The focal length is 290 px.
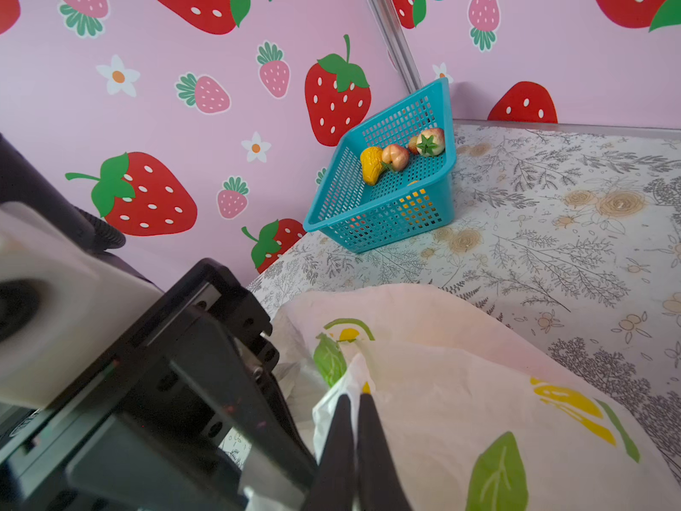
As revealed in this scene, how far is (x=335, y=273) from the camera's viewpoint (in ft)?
1.762

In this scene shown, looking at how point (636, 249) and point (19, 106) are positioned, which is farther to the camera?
point (19, 106)

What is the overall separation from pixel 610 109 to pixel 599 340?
1.144ft

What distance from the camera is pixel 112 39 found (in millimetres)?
527

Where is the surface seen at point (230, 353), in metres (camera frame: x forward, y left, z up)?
(0.116, 0.043, -0.036)

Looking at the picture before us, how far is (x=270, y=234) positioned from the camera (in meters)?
0.761

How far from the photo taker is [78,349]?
108 mm

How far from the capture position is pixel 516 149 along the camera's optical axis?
466mm

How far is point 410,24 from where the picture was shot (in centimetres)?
61.9

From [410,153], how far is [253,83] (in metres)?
0.375

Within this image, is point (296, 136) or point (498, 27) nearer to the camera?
point (498, 27)

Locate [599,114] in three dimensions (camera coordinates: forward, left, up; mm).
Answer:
(406, -393, 201)

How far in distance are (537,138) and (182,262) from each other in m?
0.780

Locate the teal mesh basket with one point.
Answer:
(395, 222)

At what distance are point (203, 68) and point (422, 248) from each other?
54.8cm

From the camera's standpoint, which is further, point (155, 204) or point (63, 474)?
point (155, 204)

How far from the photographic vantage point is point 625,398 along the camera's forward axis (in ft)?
0.688

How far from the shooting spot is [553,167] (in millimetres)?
394
